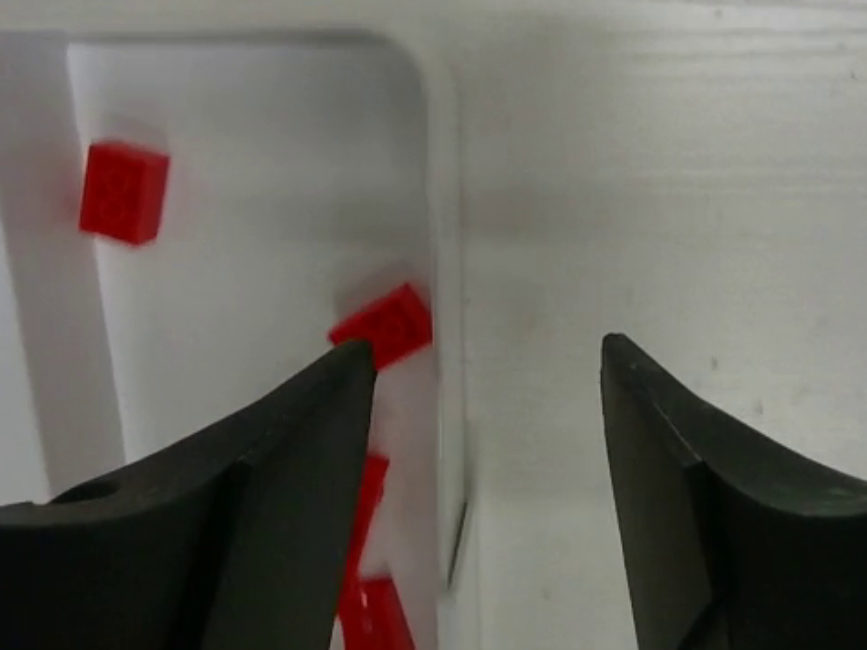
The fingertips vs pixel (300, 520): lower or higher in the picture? Higher
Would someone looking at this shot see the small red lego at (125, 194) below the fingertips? No
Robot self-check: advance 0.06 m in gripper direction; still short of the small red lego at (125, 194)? No
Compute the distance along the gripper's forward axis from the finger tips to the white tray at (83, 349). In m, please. Roughly 0.030 m
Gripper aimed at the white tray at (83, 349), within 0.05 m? No
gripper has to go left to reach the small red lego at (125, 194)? Yes
